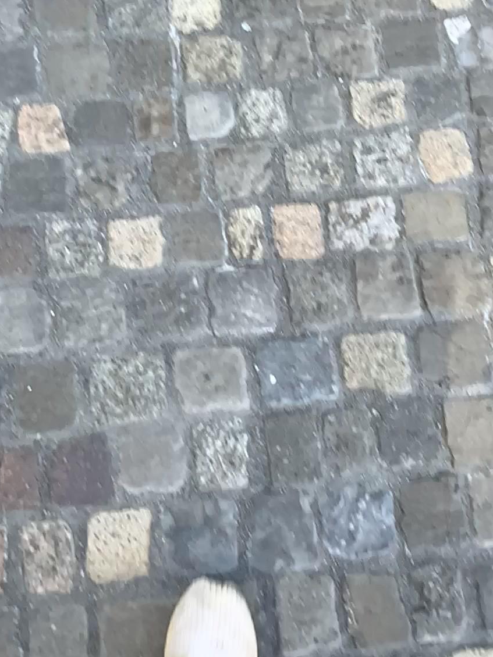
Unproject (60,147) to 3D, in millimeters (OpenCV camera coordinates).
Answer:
(-279, -273, 1375)

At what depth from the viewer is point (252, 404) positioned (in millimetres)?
1279

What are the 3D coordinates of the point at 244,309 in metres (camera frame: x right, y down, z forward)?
(0.00, -0.03, 1.32)

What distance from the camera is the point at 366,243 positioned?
137 centimetres

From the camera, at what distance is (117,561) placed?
120 cm

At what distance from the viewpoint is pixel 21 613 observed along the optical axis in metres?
1.17

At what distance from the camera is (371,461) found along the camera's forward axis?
127 cm

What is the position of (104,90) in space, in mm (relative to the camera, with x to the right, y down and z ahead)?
(-220, -368, 1414)

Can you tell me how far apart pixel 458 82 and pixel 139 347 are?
669mm

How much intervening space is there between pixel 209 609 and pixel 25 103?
78 centimetres

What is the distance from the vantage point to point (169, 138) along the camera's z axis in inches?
55.1

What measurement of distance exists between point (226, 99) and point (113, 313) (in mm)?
391

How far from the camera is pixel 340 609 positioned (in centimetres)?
120

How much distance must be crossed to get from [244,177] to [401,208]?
241 millimetres

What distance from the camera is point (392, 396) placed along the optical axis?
130 cm

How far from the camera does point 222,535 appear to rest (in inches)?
48.0
